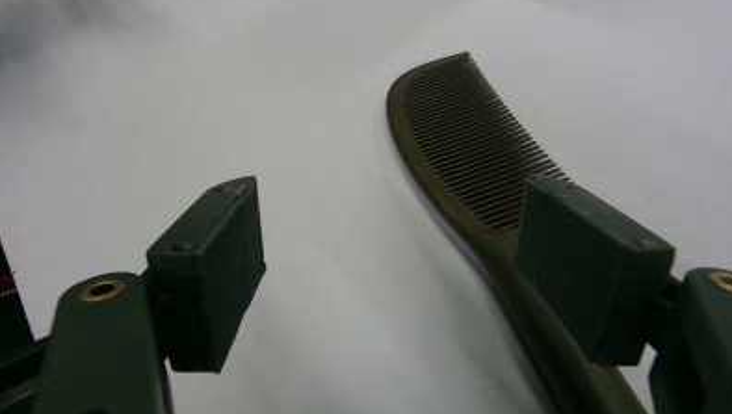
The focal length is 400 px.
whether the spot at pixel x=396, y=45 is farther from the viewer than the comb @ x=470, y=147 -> yes
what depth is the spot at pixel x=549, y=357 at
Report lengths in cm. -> 11.8 centimeters
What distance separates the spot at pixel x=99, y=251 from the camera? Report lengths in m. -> 0.188 meters
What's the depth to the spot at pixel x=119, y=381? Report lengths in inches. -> 1.9 inches
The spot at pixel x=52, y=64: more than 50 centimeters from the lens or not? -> no
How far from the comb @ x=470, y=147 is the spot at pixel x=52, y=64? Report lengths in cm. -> 31.6 centimeters
